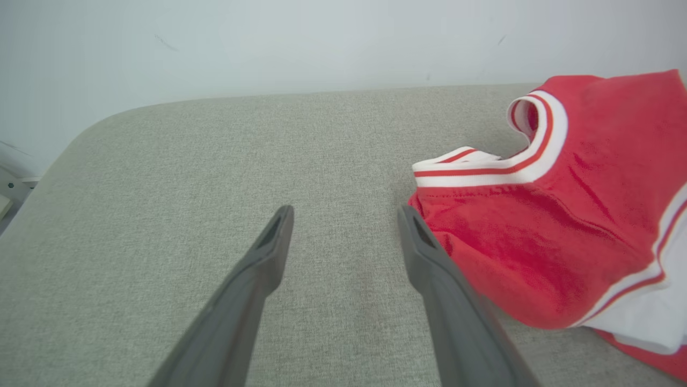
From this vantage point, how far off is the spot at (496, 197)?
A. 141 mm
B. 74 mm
A. 141 mm

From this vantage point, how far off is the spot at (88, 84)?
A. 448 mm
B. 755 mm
A. 448 mm

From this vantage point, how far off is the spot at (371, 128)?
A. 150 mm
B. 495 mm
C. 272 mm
C. 272 mm

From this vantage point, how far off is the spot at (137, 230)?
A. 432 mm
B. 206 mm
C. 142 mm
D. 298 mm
B. 206 mm

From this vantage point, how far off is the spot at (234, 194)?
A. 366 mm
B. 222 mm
B. 222 mm

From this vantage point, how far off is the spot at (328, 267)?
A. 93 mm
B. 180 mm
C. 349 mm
B. 180 mm

